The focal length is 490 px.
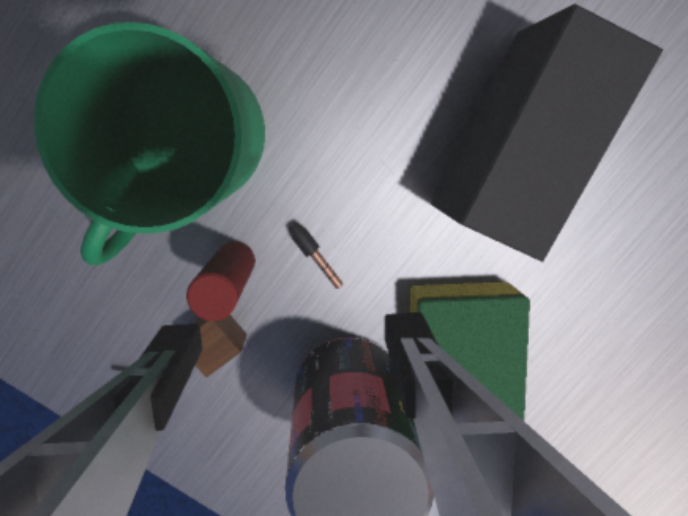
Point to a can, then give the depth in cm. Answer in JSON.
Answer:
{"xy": [354, 452], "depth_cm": 23.9}

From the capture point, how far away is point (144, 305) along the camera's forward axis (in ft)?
1.080

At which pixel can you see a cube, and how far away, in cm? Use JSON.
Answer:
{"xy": [220, 343], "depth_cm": 30.9}

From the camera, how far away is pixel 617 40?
0.235 metres

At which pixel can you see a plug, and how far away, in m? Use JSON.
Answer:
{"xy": [313, 251], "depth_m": 0.314}

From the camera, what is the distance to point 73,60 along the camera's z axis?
0.206 metres

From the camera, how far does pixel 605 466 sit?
0.380 meters

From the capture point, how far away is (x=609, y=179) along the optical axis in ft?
1.065

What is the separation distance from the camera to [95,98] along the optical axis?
24.8 cm

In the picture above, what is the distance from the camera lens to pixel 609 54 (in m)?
0.236

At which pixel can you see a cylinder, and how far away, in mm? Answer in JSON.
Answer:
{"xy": [221, 281], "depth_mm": 249}

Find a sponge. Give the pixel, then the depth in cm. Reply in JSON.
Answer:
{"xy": [482, 333], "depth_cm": 31.1}

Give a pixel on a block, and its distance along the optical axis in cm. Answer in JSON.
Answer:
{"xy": [545, 128], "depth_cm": 24.4}

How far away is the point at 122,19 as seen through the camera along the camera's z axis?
0.283 metres
